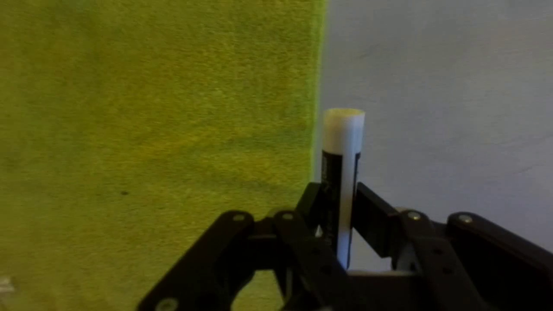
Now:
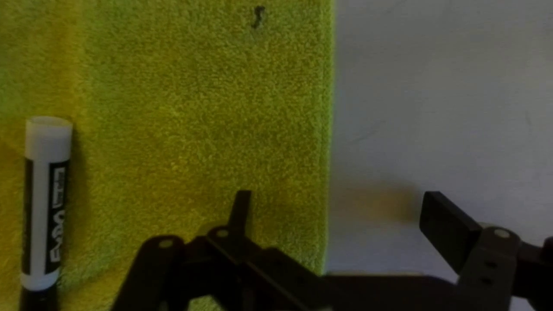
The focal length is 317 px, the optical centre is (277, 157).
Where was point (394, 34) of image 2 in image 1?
out of view
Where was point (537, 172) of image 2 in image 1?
[496, 88]
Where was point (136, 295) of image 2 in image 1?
on the gripper
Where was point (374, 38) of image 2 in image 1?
out of view
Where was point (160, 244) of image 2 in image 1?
on the gripper
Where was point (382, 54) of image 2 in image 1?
out of view
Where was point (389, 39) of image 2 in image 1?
out of view
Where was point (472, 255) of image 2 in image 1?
on the gripper
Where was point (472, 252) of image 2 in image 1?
on the gripper
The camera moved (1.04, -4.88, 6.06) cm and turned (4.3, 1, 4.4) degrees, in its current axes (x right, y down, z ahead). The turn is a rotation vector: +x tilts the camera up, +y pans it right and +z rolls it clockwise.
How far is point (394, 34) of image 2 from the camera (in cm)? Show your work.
Match in image 1: out of view, so can't triangulate
Estimated depth ~ 14.7 cm
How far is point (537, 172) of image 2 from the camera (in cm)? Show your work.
Match in image 1: (496, 88)
Lens distortion: small
Without the rotation = (496, 88) rotated by (-4.3, -1, -4.4) degrees = (480, 97)
Parallax in y = 97 - 172 = -75 px
Pixels from centre = 97 - 157 = -60 px
Depth = (focal length * move down - pixels from centre * move ahead) / parallax = (317 * (-4.88) - (-60) * 6.06) / (-75) = (-1546.96 - (-363.6)) / (-75) = -1183.36 / (-75) = 15.8 cm
